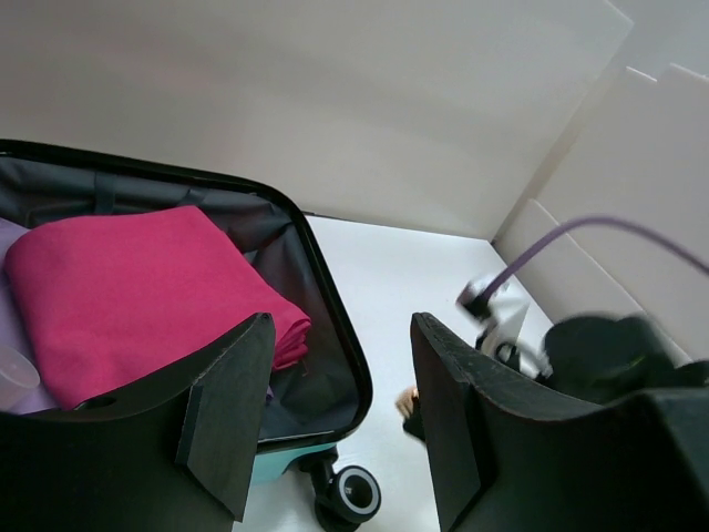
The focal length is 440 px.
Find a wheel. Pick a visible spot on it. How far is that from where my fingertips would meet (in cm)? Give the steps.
Where the fingertips would meet: pixel (340, 319), depth ≈ 14.9 cm
Wheel: pixel (356, 495), depth ≈ 43.6 cm
Forward = object depth − fingertip depth = 43.6 − 14.9 = 28.7 cm
Right of the fingertips ≈ 0.4 cm
Down from the fingertips ≈ 21.0 cm
Straight-line distance = √(forward² + right² + down²) = √(28.7² + 0.4² + 21.0²) = 35.6 cm
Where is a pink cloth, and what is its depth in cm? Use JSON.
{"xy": [122, 296], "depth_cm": 44.4}
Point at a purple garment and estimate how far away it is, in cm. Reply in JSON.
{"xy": [13, 335], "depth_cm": 39.3}
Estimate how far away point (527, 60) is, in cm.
82.2
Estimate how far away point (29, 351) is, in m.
0.390
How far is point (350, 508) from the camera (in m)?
0.415
